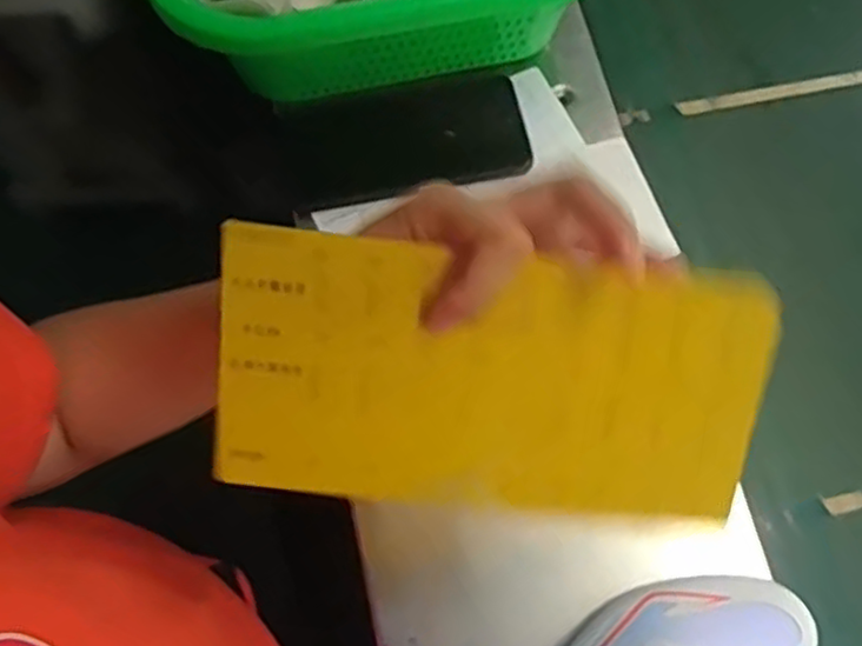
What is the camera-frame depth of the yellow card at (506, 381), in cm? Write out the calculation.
Opposite edges: (218, 349), (762, 405)
Physical span across the line of sight ≈ 19.7 cm
Apparent span = √((762 - 218)² + (405 - 349)²) = 547 px
Focal length ≈ 780 px
Depth = focal length × physical span / apparent span = 780 × 19.7 / 547 = 28.1 cm
